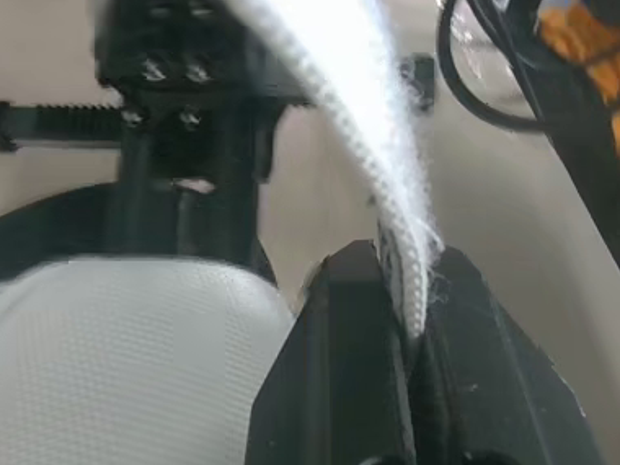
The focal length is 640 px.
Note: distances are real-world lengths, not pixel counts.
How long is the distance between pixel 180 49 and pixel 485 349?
0.364 feet

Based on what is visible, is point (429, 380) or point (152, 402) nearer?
point (429, 380)

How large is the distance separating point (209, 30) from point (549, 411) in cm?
12.1

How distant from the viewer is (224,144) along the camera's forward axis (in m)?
0.160

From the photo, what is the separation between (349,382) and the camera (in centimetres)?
6.3

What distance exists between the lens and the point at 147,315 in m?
0.106

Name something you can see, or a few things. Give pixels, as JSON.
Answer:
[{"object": "strap", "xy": [346, 70]}]

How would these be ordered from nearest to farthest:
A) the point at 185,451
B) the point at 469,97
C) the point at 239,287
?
the point at 185,451 < the point at 239,287 < the point at 469,97

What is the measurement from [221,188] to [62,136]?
5.6 centimetres

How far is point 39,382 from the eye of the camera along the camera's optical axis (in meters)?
0.095

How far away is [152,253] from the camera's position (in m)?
0.148

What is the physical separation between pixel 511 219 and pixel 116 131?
0.166 meters

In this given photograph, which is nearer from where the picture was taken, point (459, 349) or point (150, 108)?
point (459, 349)

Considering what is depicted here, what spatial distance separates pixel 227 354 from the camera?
10.2 cm

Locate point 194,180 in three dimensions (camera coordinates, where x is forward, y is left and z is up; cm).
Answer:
(15.8, 2.8, 1.3)

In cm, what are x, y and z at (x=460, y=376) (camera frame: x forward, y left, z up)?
(6.3, -1.5, -1.4)

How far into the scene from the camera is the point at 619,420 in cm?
21.0

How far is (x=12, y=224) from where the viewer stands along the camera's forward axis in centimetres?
18.0
